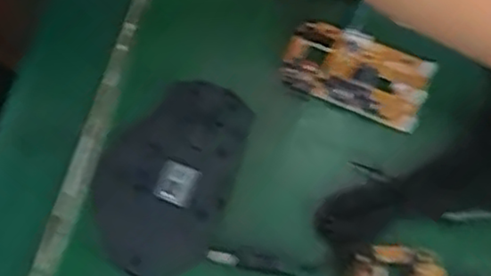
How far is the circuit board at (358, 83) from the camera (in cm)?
39.3
